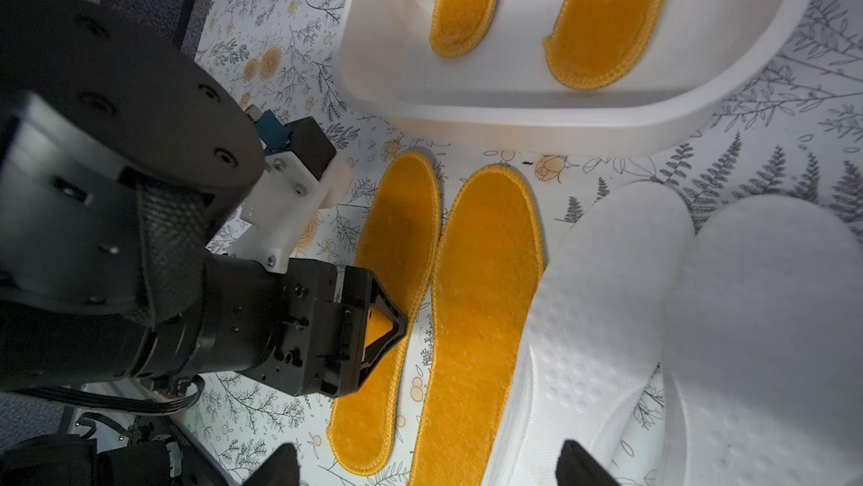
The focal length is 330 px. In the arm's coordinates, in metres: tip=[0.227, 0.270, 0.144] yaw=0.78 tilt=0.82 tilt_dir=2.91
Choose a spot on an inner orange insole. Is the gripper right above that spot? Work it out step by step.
Inner orange insole: pixel (485, 306)
Where the gripper would land: (527, 402)
Error right in the image ≈ -0.025 m
Error up in the image ≈ 0.056 m
Image right, in the arm's axes = (cos(yaw), sin(yaw)) = (cos(0.78), sin(0.78)) = (0.711, 0.703)
Image up, in the arm's axes = (-sin(yaw), cos(yaw)) = (-0.703, 0.711)
Move = error right × image right + error up × image up = -0.025 × (0.711, 0.703) + 0.056 × (-0.703, 0.711) = (-0.057, 0.022) m
Goal = tip + move = (0.227, 0.270) + (-0.057, 0.022) = (0.170, 0.292) m
Distance to move = √((-0.057)² + 0.022²) = 0.061 m
Lined up (within 0.02 m)? 0.061 ≥ 0.02, so no
